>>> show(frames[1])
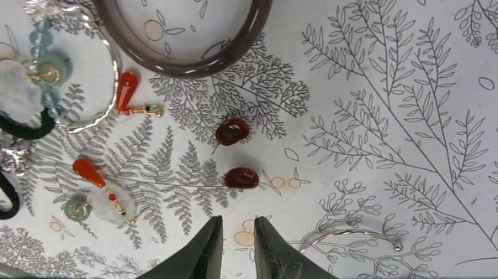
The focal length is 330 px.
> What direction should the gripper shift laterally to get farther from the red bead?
Right.
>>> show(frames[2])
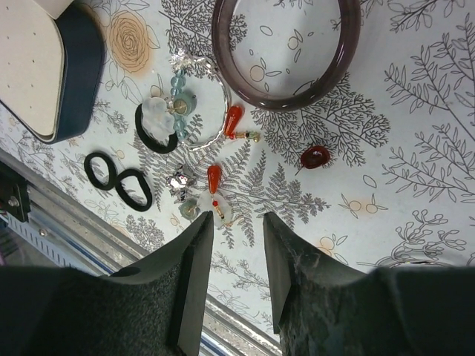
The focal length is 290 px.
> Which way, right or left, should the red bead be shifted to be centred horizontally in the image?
Left.
